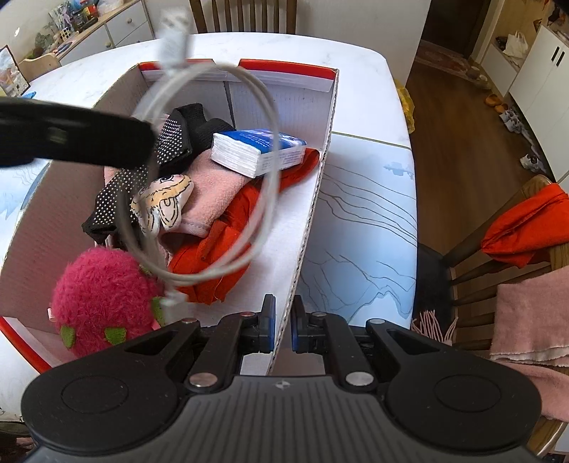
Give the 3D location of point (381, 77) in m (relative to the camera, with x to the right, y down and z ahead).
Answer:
(0.158, -0.262, 0.350)

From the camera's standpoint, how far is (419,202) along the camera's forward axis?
1077mm

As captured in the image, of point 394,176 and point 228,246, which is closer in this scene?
point 228,246

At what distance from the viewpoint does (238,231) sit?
7.85 inches

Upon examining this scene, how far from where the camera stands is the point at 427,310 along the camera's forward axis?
0.499 metres

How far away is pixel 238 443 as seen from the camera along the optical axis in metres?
0.034

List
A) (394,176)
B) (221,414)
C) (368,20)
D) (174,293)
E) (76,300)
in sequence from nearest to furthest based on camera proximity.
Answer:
(221,414)
(76,300)
(174,293)
(394,176)
(368,20)

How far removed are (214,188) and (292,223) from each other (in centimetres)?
8.1

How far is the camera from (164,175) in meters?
0.192

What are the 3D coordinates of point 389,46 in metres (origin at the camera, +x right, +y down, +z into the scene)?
(0.476, -0.865, 0.890)

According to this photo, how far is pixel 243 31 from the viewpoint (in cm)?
88.6

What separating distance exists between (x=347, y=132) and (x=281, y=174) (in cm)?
11.5

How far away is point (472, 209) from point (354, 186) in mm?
1188

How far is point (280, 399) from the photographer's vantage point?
0.153 feet

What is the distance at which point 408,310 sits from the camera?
214 millimetres

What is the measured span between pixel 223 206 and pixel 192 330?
0.128 m

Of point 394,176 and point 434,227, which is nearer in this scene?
point 394,176

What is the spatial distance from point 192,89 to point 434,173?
1264mm

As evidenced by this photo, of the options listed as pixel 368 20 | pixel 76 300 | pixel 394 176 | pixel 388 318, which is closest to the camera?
pixel 76 300

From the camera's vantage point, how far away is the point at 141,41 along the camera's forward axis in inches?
34.09

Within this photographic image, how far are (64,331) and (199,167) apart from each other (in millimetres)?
164

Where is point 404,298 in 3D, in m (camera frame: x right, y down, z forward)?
(0.108, 0.053, 0.217)
